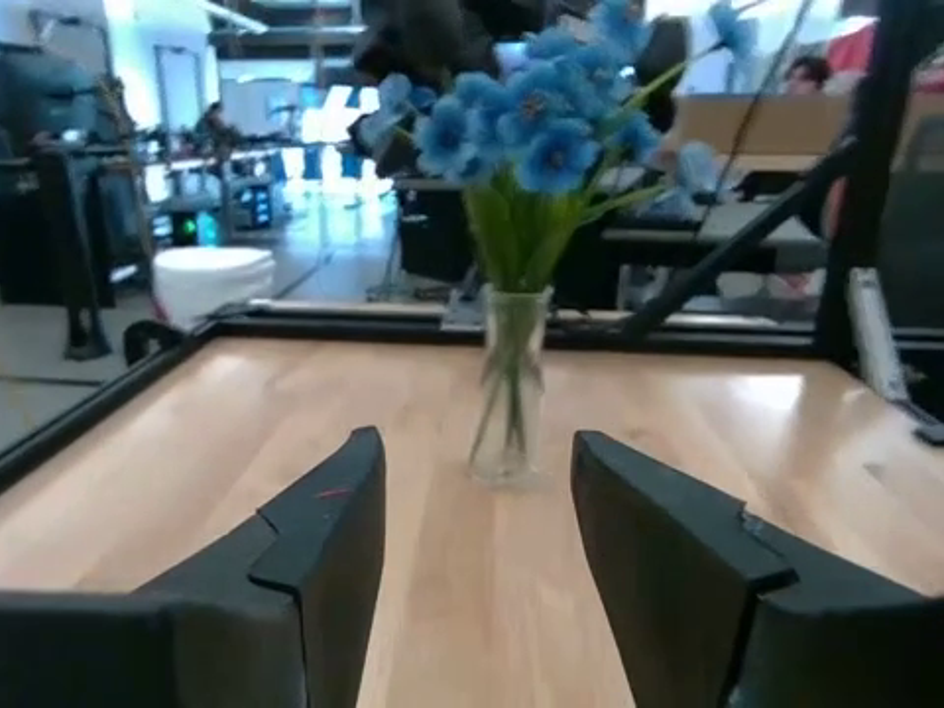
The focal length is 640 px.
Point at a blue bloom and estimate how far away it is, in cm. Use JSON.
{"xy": [563, 150], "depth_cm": 31.9}
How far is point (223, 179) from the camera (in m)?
5.003
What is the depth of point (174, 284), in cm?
239.2
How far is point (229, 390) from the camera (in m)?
0.634
